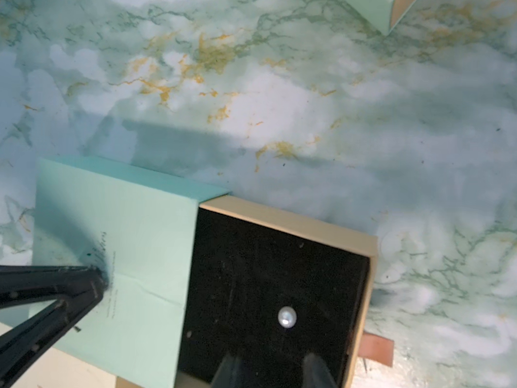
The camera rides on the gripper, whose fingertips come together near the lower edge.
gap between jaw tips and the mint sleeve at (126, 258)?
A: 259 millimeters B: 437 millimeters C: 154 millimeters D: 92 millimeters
D
